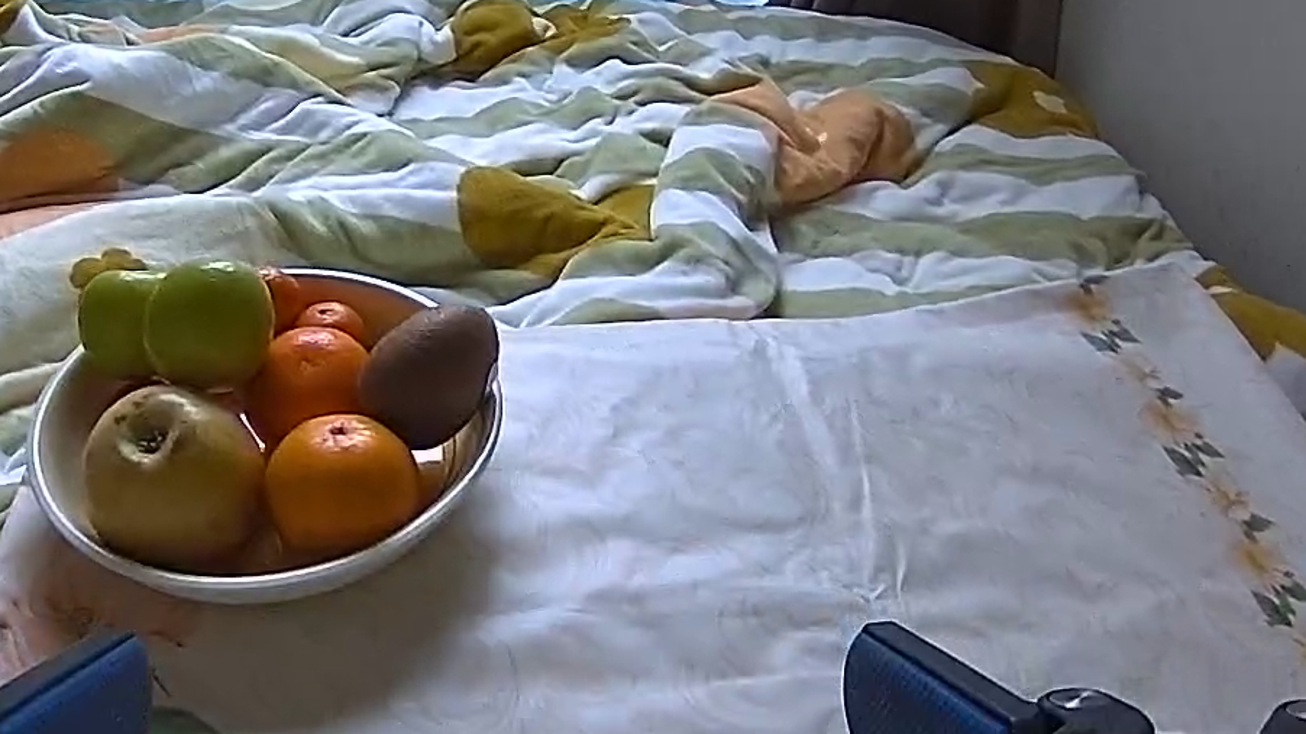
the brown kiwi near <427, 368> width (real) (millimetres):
43
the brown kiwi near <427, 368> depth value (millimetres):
403
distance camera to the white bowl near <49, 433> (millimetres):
415
